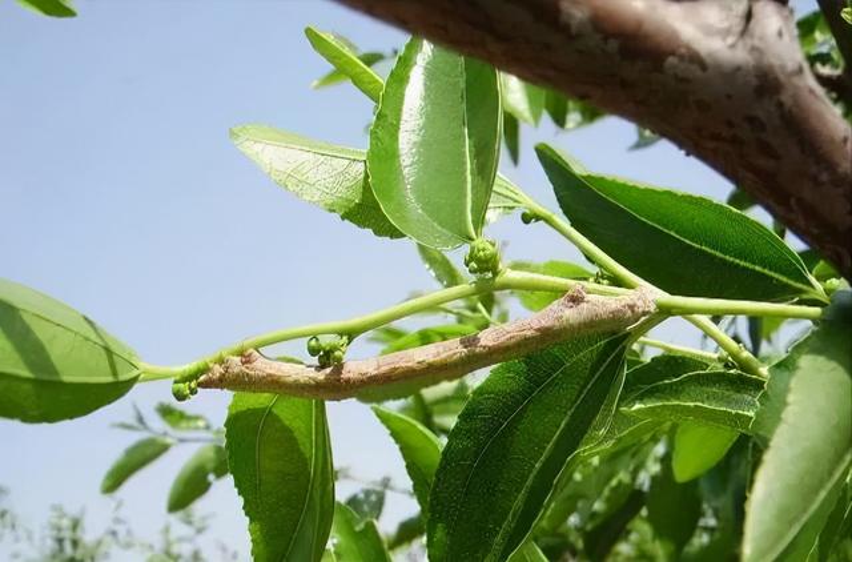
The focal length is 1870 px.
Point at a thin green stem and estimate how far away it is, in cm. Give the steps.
Position in the image: (507, 282)
Edge pixels: (140, 368), (816, 309)
Size in pixels = √((816 - 140)² + (368 - 309)²) = 679 px
True size ≈ 9.5 cm
Distance = focal length · true size / size in pixels = 1870 · 9.5 / 679 = 26.2 cm
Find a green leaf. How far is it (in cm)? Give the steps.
Position in the image: (678, 236)
Edge pixels: (539, 159), (824, 297)
Size in pixels = √((824 - 539)² + (297 - 159)²) = 317 px
True size ≈ 4.7 cm
Distance = focal length · true size / size in pixels = 1870 · 4.7 / 317 = 27.7 cm
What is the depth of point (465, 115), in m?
0.271
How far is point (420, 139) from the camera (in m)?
0.273
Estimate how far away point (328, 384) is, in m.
0.254
